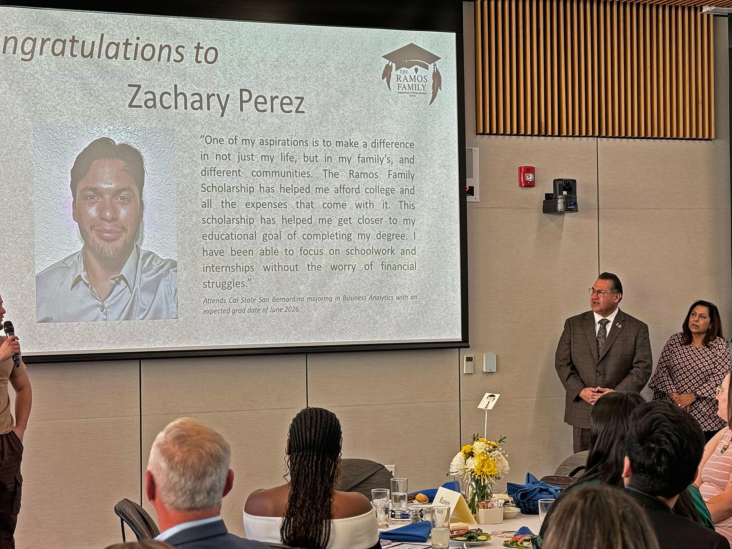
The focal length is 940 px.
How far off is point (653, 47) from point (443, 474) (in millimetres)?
3687

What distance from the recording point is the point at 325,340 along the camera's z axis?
648 centimetres

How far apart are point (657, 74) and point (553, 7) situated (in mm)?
1014

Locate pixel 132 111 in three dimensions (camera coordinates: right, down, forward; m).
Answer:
(-1.51, -1.06, 6.12)

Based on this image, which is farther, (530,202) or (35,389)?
(530,202)

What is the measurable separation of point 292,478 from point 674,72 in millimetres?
5525

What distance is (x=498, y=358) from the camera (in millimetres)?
6933

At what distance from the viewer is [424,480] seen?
6.74m

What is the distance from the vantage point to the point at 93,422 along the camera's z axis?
6036mm

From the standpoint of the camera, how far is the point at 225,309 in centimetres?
628

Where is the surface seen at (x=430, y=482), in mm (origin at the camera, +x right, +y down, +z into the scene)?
(471, 1508, 6767)

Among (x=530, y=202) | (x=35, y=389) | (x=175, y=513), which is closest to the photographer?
(x=175, y=513)

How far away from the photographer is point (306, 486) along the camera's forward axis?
304cm

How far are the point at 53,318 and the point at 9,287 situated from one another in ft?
1.06

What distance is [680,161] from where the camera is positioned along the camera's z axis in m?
7.36

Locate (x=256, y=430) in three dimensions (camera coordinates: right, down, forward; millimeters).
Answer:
(-744, 1060, 6374)

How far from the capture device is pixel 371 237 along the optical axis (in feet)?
21.6

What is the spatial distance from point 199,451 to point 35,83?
14.4ft

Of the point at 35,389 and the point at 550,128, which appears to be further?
the point at 550,128

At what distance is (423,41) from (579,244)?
6.35 ft

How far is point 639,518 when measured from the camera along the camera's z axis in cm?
169

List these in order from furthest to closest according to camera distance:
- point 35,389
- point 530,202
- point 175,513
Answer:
point 530,202
point 35,389
point 175,513

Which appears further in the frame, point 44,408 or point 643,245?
point 643,245
